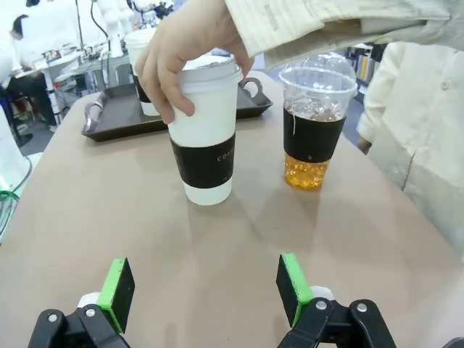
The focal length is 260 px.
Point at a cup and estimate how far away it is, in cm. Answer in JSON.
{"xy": [201, 137], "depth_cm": 26.0}
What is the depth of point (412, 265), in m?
0.240
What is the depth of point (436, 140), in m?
0.300
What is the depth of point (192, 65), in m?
0.224
